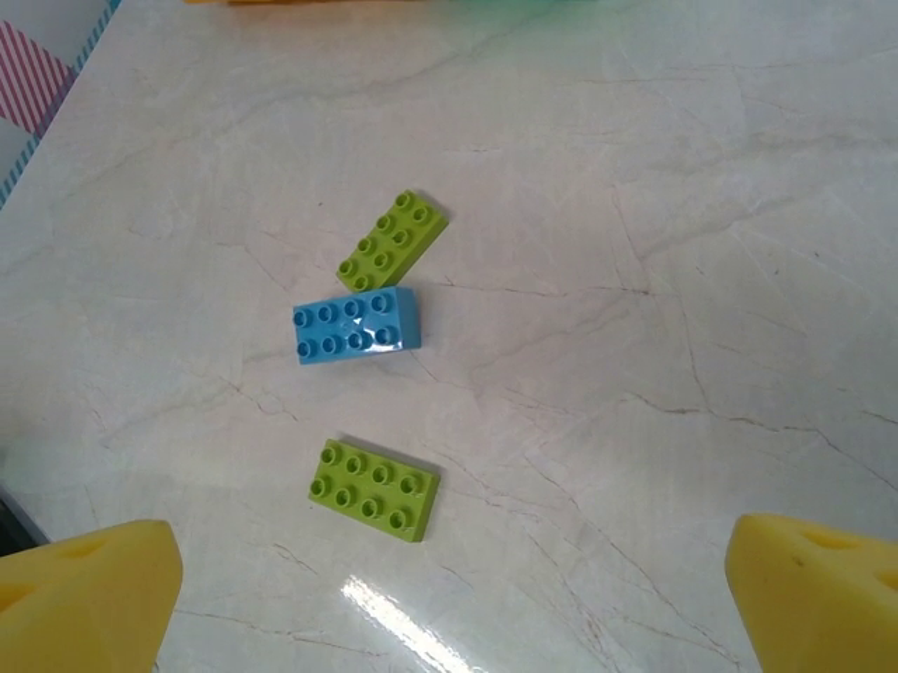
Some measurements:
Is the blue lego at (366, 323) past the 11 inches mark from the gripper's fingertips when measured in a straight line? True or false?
false
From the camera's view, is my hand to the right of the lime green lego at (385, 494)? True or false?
true
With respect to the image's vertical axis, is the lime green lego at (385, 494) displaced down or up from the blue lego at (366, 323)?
down
